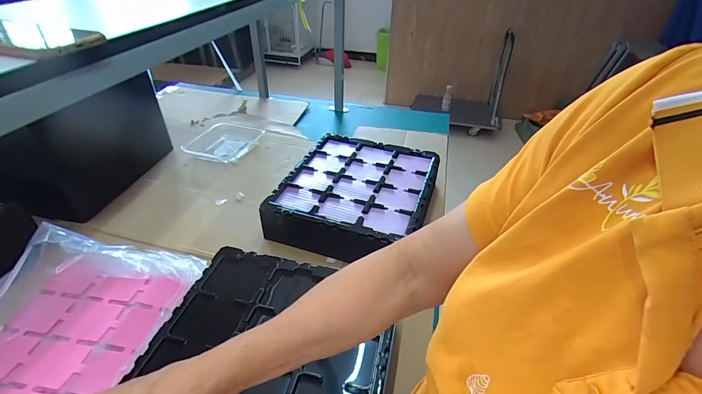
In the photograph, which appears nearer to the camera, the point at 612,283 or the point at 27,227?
the point at 612,283

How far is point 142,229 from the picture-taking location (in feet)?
2.71

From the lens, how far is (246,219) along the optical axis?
2.912ft

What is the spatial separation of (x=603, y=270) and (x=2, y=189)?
3.586 ft

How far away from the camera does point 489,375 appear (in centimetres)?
22.1

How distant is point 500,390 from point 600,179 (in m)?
0.14

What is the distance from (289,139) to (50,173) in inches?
25.16

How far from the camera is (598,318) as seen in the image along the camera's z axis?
0.18 metres

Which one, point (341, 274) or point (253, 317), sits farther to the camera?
point (253, 317)

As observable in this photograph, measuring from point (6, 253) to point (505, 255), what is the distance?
891 mm

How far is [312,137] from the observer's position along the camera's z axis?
125.8 cm

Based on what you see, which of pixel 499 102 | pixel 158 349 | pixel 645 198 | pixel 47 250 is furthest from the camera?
pixel 499 102

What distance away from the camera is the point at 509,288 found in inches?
8.71

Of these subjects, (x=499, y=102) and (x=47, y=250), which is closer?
(x=47, y=250)

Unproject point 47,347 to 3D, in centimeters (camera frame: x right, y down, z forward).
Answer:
(-52.3, 25.9, 60.1)

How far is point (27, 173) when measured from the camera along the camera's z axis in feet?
2.45

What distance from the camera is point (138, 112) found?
870 mm

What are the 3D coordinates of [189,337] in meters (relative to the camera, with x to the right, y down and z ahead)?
(-0.242, 0.211, 0.522)

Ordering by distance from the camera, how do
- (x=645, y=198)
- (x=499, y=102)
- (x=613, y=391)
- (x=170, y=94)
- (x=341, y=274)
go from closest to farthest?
1. (x=613, y=391)
2. (x=645, y=198)
3. (x=341, y=274)
4. (x=170, y=94)
5. (x=499, y=102)

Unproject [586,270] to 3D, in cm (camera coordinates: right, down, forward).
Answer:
(12.5, 3.9, 18.6)

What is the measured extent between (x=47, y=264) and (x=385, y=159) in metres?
0.75

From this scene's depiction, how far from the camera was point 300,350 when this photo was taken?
31.7cm

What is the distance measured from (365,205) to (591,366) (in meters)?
0.62
